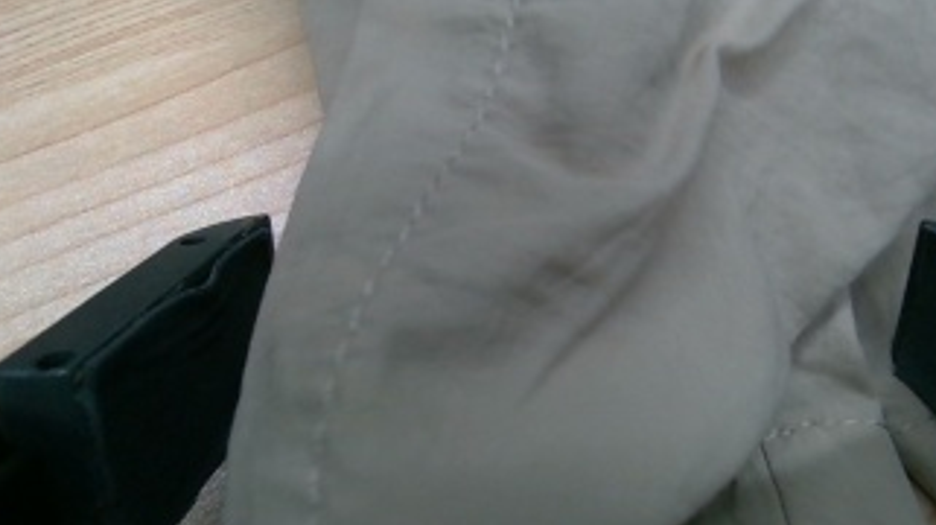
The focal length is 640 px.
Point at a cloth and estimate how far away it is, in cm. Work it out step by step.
Position in the image: (654, 68)
Endpoints: (295, 204), (919, 204)
Size in pixels = 919 - 295 = 624 px
True size ~ 8.7 cm
Depth = focal length * true size / size in pixels = 640 * 8.7 / 624 = 8.9 cm
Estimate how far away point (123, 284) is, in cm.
6.9
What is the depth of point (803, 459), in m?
0.080
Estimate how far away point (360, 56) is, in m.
0.090
